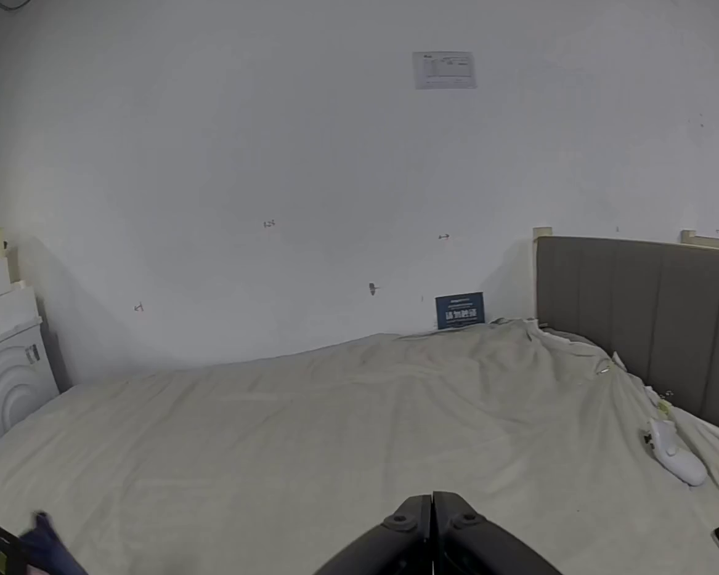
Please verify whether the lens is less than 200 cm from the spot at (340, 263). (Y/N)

Y

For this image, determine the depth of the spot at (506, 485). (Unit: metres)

0.388 m

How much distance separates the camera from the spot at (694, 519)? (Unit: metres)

0.209 m

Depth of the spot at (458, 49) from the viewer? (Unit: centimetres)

110.1 cm

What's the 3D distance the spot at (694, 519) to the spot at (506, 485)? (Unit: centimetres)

26.3 cm

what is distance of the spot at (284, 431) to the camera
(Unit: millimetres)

653 mm

